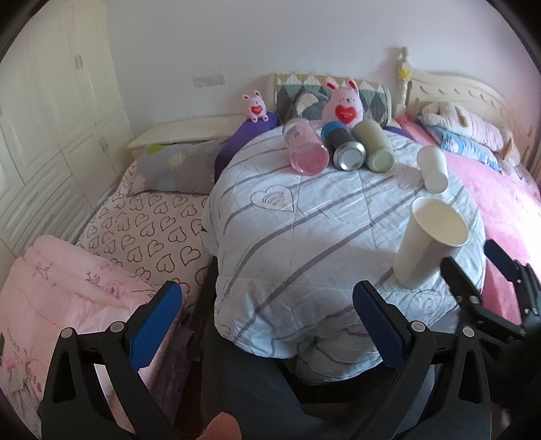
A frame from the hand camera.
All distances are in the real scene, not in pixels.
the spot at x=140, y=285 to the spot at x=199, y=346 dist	0.373 m
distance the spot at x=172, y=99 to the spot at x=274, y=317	1.689 m
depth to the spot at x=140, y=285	0.503 m
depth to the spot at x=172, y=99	1.311 m
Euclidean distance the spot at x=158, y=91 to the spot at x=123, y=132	0.533 m
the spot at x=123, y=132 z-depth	1.449 m
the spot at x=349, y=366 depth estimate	0.240 m
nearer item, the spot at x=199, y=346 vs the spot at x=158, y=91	the spot at x=199, y=346
